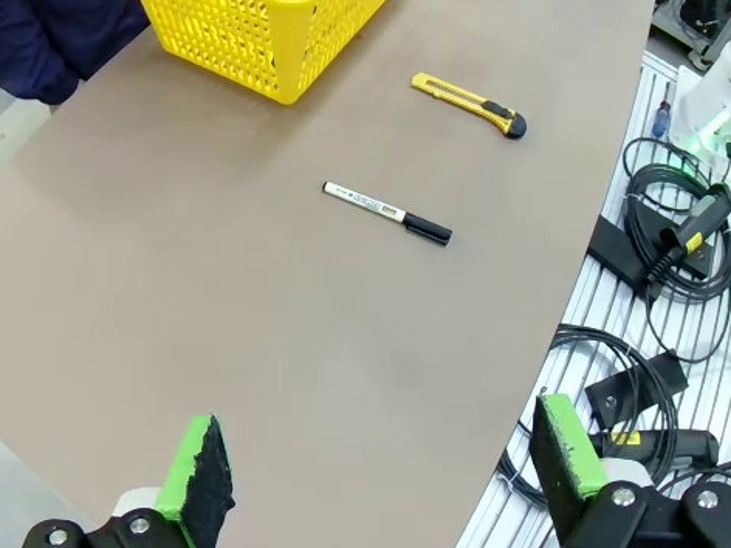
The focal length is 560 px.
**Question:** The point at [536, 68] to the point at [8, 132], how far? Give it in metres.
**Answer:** 1.703 m

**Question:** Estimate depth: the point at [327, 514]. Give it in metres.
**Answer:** 0.434 m

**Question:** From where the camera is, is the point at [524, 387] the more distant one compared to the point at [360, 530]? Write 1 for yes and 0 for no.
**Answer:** 1

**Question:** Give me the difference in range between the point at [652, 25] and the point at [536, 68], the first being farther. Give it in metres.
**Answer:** 1.559 m

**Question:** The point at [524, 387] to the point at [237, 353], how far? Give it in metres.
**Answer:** 0.262 m

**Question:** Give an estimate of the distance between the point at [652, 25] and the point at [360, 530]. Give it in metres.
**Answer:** 2.652 m

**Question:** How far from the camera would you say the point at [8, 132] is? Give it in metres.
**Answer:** 1.582 m

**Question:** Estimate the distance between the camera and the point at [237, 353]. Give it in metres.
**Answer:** 0.483 m

